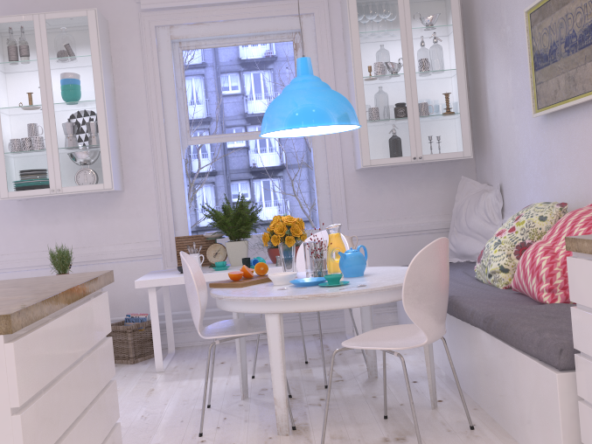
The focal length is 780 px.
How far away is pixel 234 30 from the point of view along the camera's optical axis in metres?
6.02

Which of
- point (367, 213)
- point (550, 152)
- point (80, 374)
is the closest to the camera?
point (80, 374)

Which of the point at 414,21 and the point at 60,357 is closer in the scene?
the point at 60,357

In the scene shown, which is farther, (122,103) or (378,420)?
(122,103)

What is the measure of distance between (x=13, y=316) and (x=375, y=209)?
4.49m

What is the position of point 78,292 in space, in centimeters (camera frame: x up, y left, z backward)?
(-21, 66, -236)

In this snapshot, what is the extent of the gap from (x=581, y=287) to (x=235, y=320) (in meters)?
2.02

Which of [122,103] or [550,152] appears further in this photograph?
[122,103]

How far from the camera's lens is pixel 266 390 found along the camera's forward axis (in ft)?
14.2

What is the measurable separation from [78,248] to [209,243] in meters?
1.07

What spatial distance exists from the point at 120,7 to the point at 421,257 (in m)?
3.93

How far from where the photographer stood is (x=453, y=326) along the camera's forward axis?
159 inches

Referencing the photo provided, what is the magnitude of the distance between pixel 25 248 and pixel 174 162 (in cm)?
132

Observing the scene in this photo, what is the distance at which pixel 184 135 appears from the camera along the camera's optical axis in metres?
6.11

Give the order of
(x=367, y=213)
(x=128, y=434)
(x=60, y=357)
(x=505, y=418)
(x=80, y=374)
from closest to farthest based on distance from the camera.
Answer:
1. (x=60, y=357)
2. (x=80, y=374)
3. (x=505, y=418)
4. (x=128, y=434)
5. (x=367, y=213)

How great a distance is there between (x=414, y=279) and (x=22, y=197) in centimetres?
359

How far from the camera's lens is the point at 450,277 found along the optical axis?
4789mm

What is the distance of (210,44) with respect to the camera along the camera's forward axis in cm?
611

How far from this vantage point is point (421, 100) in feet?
18.5

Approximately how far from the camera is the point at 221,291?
12.5 ft

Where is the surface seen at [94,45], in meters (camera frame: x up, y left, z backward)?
(1.26, 1.45, -5.55)

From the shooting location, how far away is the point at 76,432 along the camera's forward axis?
220cm

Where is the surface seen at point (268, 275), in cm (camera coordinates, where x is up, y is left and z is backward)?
(-27, 14, -388)
